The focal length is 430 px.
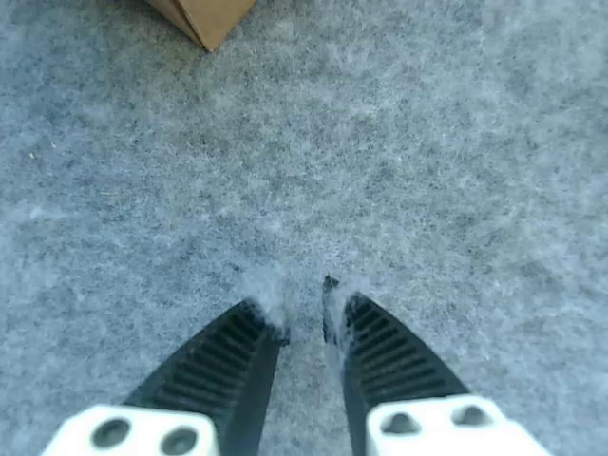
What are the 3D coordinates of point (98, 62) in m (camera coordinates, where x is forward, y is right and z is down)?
(0.143, -0.068, -0.055)

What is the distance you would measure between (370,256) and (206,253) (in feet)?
0.170

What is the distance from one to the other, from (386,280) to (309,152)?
0.047 metres

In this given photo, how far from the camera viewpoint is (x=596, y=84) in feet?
0.421

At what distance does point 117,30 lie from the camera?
0.468ft

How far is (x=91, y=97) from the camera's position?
0.143m

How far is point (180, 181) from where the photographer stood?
0.138 metres

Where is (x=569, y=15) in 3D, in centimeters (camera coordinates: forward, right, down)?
(12.9, 8.0, -6.4)

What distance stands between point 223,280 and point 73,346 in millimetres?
54

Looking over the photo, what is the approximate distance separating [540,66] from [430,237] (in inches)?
2.38

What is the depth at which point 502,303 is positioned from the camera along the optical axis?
5.07 inches

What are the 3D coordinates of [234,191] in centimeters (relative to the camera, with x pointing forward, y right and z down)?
(13.7, -2.2, -1.2)

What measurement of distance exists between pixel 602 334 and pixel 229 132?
0.420 ft

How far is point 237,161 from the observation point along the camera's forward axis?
13.7 cm

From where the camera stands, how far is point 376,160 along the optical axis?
0.133m

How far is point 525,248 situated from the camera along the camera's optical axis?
0.421 feet

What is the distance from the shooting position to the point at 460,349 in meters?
0.130

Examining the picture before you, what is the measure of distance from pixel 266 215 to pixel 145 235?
0.131 ft
